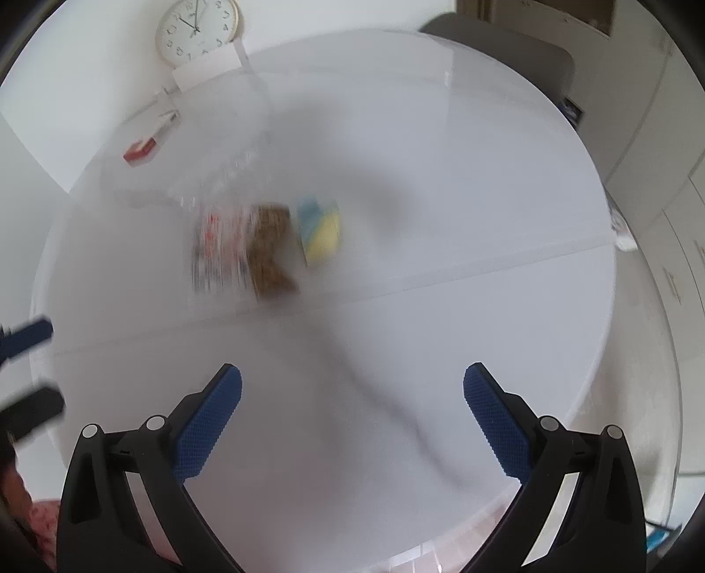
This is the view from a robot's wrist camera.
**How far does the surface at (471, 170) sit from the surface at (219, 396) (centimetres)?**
28.2

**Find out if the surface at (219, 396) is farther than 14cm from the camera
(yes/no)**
No

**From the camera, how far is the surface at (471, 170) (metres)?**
0.241

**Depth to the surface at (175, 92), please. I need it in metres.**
0.510

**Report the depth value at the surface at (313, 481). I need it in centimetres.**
15.3

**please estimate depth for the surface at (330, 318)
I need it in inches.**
7.8

